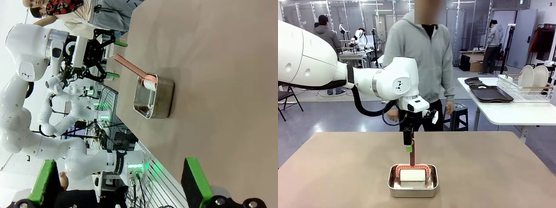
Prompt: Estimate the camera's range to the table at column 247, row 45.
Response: About 35 cm

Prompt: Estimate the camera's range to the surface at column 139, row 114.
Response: About 87 cm

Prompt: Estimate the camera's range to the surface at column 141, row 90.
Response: About 76 cm

